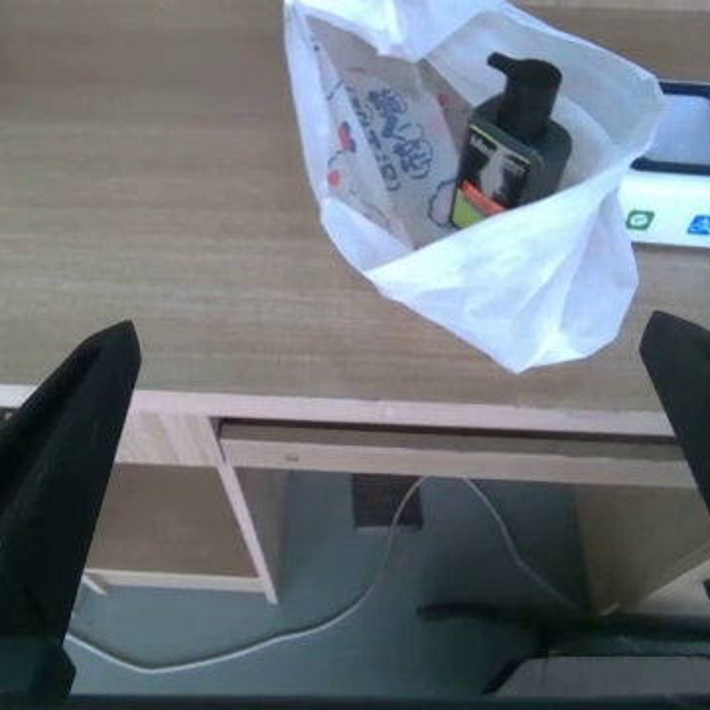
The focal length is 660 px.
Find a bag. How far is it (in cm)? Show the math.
Location: (521, 283)
Edge pixels: (312, 186), (616, 186)
Apparent size = 616 - 312 = 304 px
True size: about 16.6 cm
Depth = focal length * true size / apparent size = 660 * 16.6 / 304 = 36.0 cm
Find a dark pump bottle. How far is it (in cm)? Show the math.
Location: (517, 146)
Edge pixels: (467, 137), (569, 157)
Apparent size = sqrt((569 - 467)^2 + (157 - 137)^2) = 104 px
True size: about 6.2 cm
Depth = focal length * true size / apparent size = 660 * 6.2 / 104 = 39.3 cm
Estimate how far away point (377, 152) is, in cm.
49.7
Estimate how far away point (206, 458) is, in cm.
51.8
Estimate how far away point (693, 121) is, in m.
0.446
